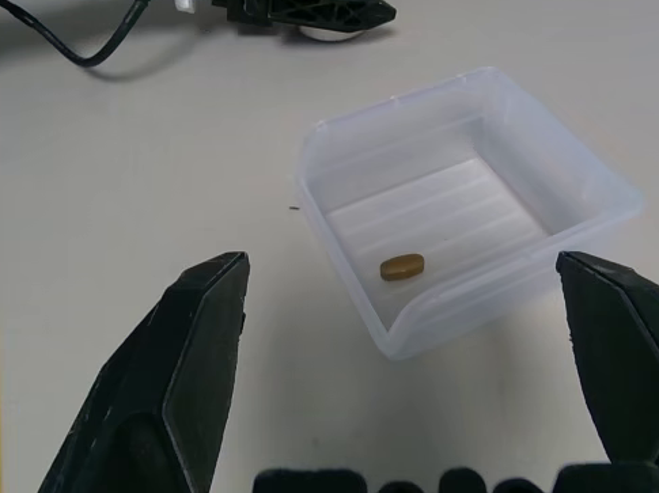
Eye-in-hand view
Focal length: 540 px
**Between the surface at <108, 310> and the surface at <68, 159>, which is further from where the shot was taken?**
Of the surface at <68, 159> and the surface at <108, 310>, the more distant from the viewpoint is the surface at <68, 159>.

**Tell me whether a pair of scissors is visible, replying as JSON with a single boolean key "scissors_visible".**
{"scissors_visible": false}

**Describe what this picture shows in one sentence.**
A translucent plastic bin holding a small brown oblong object sits on a pale surface, with dark gripper fingers on either side and part of a black device with a cable at the top.

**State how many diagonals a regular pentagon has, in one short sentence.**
A regular pentagon has five diagonals.

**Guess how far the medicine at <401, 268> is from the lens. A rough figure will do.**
The depth at the medicine at <401, 268> is 210 millimeters.

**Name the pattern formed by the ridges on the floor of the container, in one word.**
Stripes

